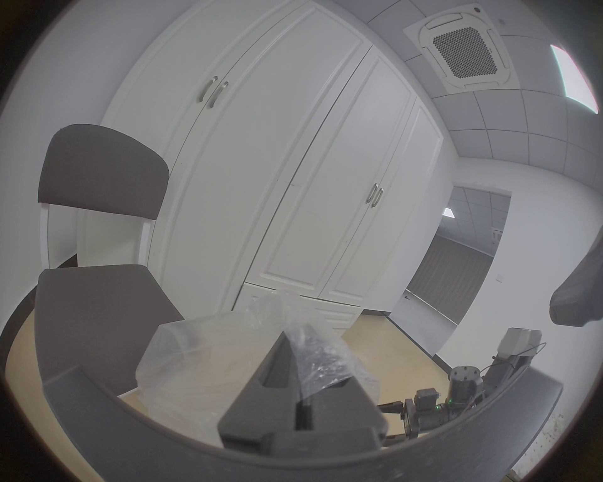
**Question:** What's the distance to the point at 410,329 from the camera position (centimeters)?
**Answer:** 219.4 centimeters

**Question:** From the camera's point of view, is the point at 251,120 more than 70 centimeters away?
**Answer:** no

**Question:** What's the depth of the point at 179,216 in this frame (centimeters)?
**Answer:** 48.5 centimeters

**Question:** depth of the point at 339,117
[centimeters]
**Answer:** 55.5 centimeters

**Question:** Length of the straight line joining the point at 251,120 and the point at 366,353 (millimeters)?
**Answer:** 1781 millimeters

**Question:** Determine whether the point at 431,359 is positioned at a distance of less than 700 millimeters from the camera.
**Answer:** no

